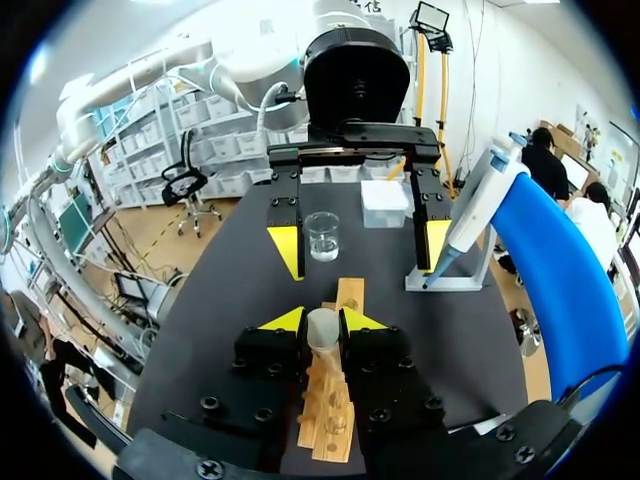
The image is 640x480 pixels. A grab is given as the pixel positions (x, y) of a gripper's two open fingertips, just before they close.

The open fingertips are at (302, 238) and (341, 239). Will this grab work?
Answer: Yes

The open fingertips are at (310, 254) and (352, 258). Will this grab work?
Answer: No

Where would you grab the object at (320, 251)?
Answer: [[302, 235], [344, 231]]

